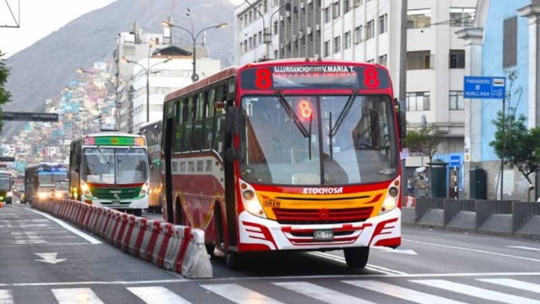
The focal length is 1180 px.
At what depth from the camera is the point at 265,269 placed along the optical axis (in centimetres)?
1817

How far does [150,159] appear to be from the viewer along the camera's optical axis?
4581 centimetres

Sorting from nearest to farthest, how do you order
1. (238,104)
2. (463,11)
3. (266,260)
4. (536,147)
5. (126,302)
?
1. (126,302)
2. (238,104)
3. (266,260)
4. (536,147)
5. (463,11)

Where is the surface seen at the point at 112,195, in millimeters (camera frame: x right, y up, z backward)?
(-6046, -1670, -45156)

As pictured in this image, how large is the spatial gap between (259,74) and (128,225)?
26.0 ft

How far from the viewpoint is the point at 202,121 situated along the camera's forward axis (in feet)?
64.0

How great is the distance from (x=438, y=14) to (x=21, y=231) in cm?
4523

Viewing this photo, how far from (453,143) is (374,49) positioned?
8.63 meters

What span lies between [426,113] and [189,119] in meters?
55.1

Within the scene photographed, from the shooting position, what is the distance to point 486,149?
5625 centimetres

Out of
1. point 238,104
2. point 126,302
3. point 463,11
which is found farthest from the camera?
point 463,11

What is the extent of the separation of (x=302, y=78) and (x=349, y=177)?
163 cm

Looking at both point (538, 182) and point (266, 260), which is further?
point (538, 182)

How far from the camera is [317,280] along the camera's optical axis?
1595cm

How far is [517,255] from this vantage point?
2150 centimetres

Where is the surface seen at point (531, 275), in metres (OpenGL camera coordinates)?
(3.75, -1.77, -16.88)

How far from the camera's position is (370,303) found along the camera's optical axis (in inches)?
512

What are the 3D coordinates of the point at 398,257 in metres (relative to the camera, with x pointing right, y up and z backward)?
(2.23, -1.82, -20.42)

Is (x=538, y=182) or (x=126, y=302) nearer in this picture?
(x=126, y=302)

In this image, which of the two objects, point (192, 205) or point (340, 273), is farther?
point (192, 205)

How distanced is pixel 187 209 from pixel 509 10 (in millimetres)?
35273

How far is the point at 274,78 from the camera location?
16953 millimetres

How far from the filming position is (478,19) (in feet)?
187
